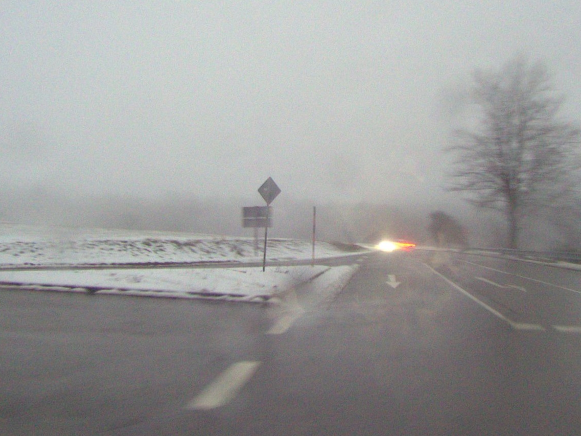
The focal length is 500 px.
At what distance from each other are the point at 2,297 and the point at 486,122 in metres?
36.1

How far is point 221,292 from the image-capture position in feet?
33.8

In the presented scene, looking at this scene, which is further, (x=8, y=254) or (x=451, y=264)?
(x=451, y=264)

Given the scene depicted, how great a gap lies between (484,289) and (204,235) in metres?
22.3

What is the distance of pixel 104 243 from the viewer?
80.7 feet

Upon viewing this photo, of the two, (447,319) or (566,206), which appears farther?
(566,206)

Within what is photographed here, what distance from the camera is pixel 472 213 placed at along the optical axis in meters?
58.7

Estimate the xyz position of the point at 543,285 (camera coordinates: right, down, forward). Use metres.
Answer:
(6.83, 1.76, 13.53)

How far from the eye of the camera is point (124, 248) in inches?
982

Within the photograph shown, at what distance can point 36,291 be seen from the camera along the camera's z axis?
11.1 meters

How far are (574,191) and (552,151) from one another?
521 cm

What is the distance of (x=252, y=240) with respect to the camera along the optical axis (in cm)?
3782

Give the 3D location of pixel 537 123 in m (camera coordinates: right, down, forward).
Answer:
(18.41, -6.72, 37.39)

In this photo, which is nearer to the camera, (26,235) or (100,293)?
(100,293)

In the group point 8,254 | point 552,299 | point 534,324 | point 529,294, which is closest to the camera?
point 534,324

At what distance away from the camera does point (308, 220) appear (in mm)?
19299

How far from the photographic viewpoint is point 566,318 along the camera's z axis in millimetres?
8576

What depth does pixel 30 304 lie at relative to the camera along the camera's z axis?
29.4ft

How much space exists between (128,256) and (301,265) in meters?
10.5

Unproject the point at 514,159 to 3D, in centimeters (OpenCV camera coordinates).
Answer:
(1633, -408, 3663)

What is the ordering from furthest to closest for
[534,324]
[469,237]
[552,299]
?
[469,237], [552,299], [534,324]

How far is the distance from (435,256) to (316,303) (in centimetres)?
5285

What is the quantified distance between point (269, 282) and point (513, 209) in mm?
35474
